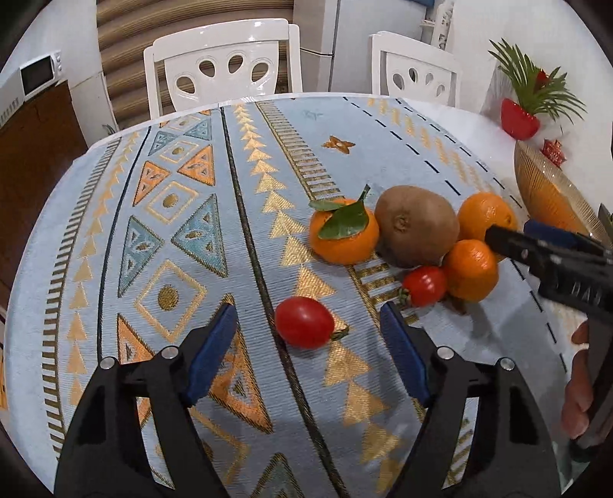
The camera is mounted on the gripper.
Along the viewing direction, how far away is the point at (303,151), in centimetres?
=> 24.9 centimetres
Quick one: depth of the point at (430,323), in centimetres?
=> 13.7 centimetres
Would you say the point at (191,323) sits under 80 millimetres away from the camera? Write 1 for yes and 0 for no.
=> 0
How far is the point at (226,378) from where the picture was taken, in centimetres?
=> 11.1 centimetres
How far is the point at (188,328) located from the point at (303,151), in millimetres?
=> 209 millimetres
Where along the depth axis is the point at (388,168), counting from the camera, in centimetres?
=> 24.2 centimetres
